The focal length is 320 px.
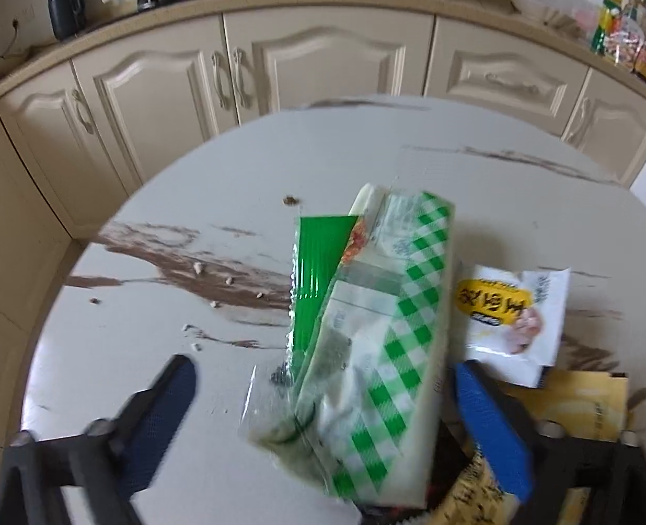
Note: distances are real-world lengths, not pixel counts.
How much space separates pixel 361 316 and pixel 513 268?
3.79 inches

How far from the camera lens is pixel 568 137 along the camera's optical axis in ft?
1.908

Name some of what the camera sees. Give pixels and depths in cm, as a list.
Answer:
- green checked wrapper [376, 348]: 10.1 cm

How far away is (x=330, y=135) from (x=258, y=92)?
1.451 ft

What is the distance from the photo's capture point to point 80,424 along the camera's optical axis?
9.8 cm

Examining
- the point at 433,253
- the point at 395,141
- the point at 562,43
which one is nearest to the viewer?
the point at 433,253

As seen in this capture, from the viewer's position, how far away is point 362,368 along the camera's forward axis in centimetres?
9.8

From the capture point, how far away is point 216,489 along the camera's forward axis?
0.295ft

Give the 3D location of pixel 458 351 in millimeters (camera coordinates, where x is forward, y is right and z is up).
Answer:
(111, 49, -32)

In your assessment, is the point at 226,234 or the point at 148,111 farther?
the point at 148,111

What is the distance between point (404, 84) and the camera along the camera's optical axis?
54.7cm

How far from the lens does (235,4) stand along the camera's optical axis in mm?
420

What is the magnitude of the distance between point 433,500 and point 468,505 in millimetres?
14

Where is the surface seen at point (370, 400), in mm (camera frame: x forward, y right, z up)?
(91, 14, -41)

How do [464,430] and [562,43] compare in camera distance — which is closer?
[464,430]

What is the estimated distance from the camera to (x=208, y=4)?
41.6 cm

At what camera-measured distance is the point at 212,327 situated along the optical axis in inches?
5.12

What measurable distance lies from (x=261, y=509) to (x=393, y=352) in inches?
2.76
